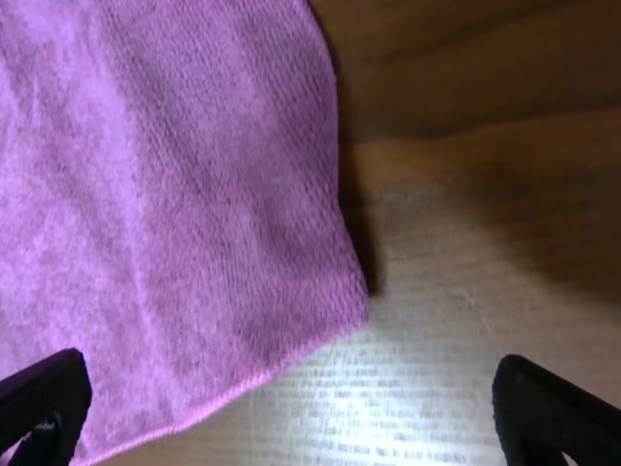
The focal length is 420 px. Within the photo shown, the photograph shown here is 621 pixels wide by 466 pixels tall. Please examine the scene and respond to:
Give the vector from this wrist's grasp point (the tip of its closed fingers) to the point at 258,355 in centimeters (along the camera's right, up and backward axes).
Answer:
(-1.3, -0.9, -5.4)

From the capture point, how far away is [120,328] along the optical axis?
0.618ft

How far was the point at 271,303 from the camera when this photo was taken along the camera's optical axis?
148 mm

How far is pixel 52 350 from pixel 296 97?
0.18 metres

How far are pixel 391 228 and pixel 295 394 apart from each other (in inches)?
2.87

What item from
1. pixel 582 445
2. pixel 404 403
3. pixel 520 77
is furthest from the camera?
pixel 404 403

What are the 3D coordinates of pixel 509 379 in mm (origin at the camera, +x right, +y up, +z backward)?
(41, -30, -88)

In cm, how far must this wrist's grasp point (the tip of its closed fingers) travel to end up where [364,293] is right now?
5.1

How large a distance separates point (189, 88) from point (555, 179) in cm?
12.5

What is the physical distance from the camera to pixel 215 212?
156mm

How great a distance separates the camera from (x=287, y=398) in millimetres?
159

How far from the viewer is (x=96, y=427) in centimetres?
20.3

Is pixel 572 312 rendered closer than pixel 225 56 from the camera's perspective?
Yes

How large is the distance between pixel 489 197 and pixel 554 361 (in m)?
0.05

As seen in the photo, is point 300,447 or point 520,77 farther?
point 300,447

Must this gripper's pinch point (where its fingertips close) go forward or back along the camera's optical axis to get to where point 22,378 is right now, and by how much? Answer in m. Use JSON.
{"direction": "back", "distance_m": 0.017}

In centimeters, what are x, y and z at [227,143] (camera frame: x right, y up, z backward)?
(-3.1, 3.3, -15.2)

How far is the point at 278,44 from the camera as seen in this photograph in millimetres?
141

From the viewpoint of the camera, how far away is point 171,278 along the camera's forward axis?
0.17m

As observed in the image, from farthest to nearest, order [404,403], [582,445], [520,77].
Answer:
[404,403], [520,77], [582,445]

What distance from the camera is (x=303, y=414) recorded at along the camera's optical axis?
0.16m

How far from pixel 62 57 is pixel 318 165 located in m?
0.13

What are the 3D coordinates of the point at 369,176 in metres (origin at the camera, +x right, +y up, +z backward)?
(0.019, 0.018, -0.137)

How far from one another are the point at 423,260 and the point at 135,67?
0.13m

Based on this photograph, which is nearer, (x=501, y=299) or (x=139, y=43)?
(x=501, y=299)

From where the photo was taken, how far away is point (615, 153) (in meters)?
0.11

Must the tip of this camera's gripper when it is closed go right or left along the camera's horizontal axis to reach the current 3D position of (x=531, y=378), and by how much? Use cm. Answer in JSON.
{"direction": "right", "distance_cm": 4.7}
